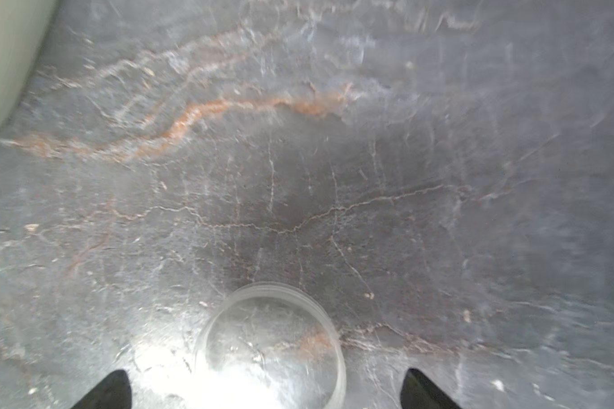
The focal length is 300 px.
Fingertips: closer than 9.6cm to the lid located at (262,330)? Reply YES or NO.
YES

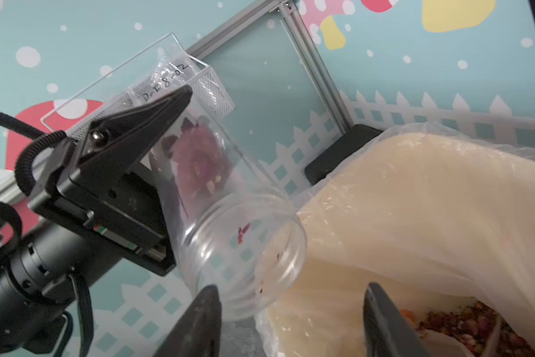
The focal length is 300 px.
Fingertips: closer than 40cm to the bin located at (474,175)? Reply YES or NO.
YES

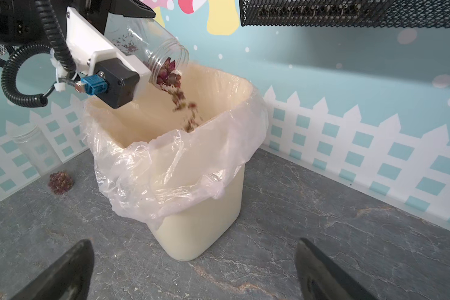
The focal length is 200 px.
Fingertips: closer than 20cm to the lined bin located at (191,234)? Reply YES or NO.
NO

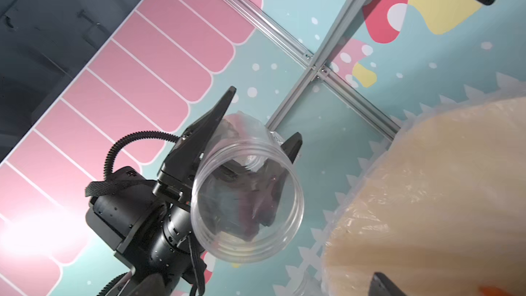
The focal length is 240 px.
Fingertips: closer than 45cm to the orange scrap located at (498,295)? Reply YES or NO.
YES

